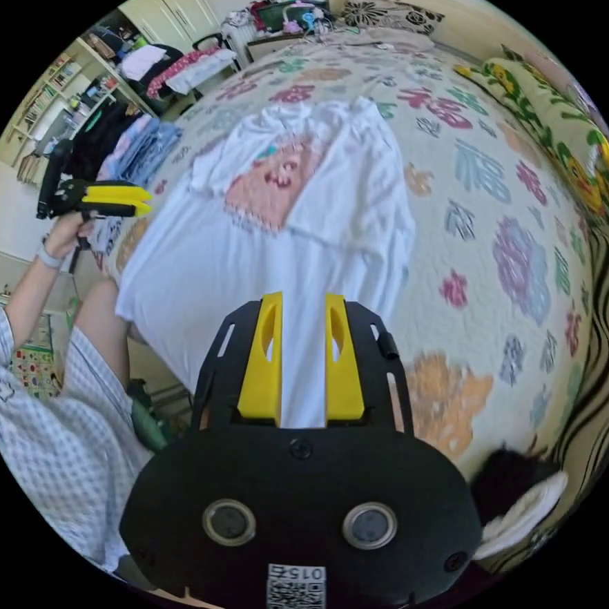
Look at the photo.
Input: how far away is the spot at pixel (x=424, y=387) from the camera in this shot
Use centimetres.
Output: 19.1
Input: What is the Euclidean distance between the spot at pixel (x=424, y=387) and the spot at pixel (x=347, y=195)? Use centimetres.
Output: 26.2
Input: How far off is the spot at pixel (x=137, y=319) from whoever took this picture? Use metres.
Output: 0.295
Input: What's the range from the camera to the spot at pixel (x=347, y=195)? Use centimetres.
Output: 23.6
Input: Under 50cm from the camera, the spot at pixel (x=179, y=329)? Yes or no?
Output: yes
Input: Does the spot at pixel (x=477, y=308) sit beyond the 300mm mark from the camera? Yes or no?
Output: no
